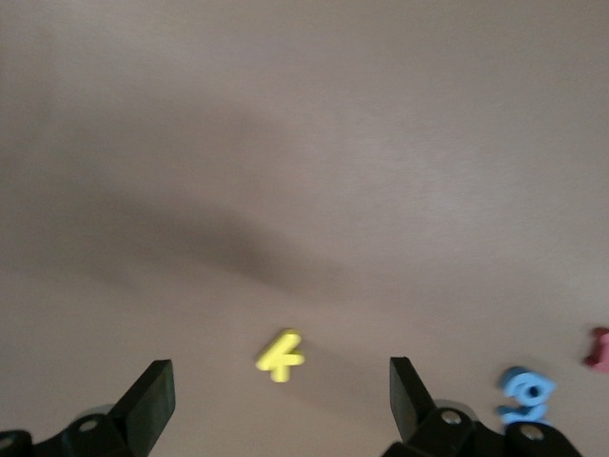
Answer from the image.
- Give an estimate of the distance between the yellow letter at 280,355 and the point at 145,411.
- 13.4 cm
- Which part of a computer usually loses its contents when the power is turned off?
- The RAM
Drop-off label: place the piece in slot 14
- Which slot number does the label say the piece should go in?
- The label says the piece should go in slot 14.
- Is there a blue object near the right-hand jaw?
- Yes, there is.
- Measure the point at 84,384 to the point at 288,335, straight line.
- 14.8 cm
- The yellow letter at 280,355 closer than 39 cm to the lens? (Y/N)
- Y
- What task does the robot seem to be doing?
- Probably picking up small colourful pieces
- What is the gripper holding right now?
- The gripper isn't holding anything; its jaws are open and empty.
